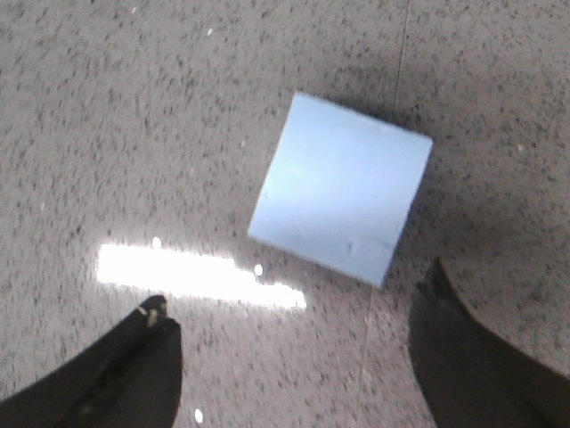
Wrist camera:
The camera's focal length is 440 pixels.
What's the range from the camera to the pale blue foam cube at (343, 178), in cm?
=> 18.0 centimeters
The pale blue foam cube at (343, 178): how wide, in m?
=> 0.059 meters
